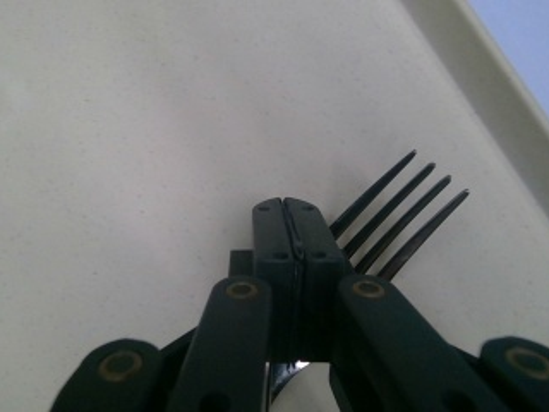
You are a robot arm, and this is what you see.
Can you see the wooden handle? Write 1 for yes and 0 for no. 0
